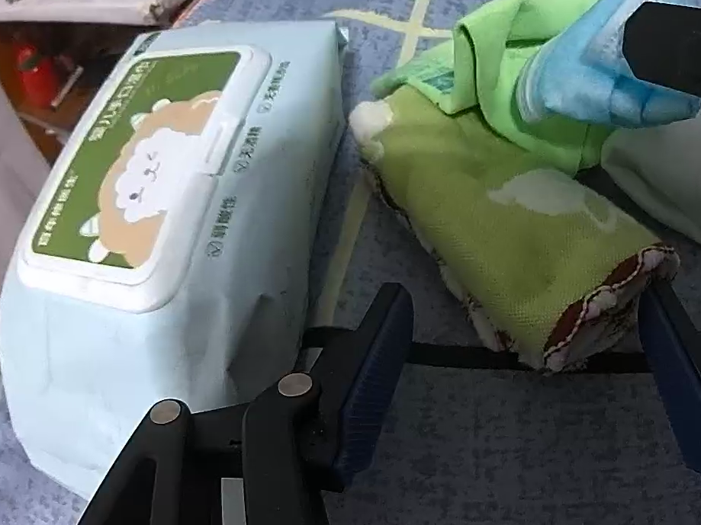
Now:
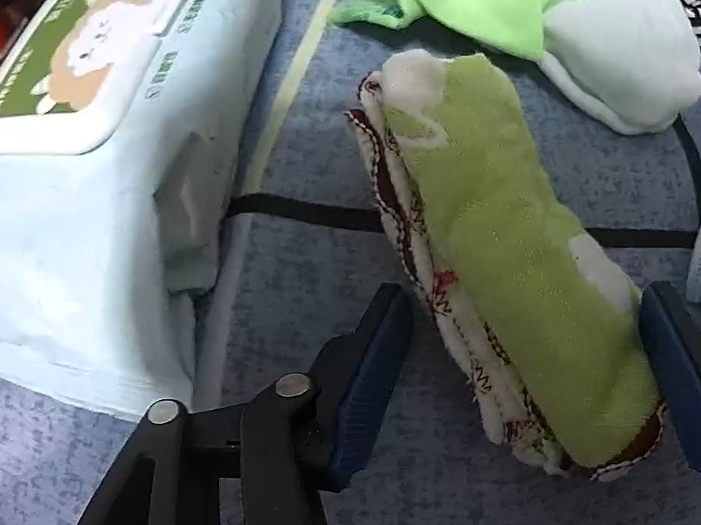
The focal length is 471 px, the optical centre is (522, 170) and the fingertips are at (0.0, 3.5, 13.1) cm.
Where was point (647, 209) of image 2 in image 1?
out of view
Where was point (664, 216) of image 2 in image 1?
out of view
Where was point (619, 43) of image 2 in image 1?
[695, 150]
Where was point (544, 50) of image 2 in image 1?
[620, 163]
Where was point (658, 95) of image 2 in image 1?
out of view
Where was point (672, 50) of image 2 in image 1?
out of view
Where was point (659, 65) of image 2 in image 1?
out of view
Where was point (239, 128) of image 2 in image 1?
[308, 259]
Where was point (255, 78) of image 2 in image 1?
[320, 196]
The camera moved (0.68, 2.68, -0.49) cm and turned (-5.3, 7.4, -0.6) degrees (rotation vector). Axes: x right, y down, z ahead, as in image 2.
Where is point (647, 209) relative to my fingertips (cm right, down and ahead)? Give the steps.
In image 1: out of view, so can't triangulate
Depth ≈ 15.8 cm
Right of the camera = (x - centre x) × depth / focal length = (647 - 522) × 15.8 / 471 = 4.2 cm
Down from the camera = (y - centre y) × depth / focal length = (209 - 170) × 15.8 / 471 = 1.3 cm
From the fingertips = (right, down, depth) - fingertips = (4.2, 1.3, 15.8) - (0.0, 3.5, 13.1) = (4.2, -2.2, 2.7) cm
If I closed now, would that point be between the fingertips? no
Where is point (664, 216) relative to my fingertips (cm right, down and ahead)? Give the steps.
In image 1: out of view, so can't triangulate
Depth ≈ 15.8 cm
Right of the camera = (x - centre x) × depth / focal length = (664 - 522) × 15.8 / 471 = 4.8 cm
Down from the camera = (y - centre y) × depth / focal length = (216 - 170) × 15.8 / 471 = 1.5 cm
From the fingertips = (right, down, depth) - fingertips = (4.8, 1.5, 15.8) - (0.0, 3.5, 13.1) = (4.8, -2.0, 2.7) cm
If I closed now, would that point be between the fingertips? no
